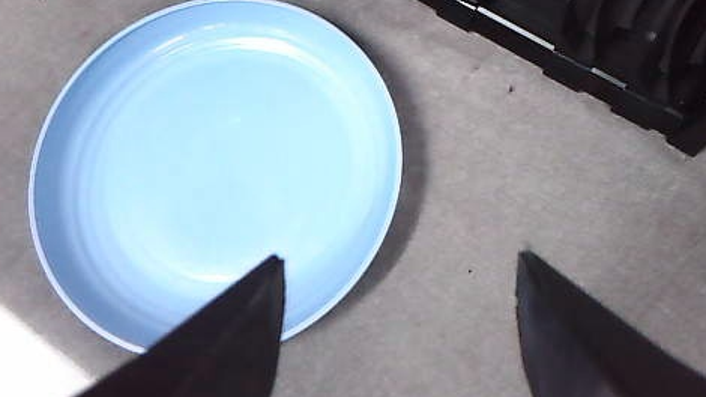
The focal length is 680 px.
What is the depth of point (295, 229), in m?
0.364
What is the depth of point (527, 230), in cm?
36.6
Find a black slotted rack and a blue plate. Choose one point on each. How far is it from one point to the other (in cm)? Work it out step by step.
Black slotted rack: at (616, 18), depth ≈ 38.9 cm
Blue plate: at (226, 137), depth ≈ 38.5 cm
Difference across the image ≈ 23.3 cm
Depth difference = 38.9 - 38.5 = 0.4 cm
Straight-line distance = √(difference across the image² + depth difference²) = √(23.3² + 0.4²) = 23.3 cm
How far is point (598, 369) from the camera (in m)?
0.081
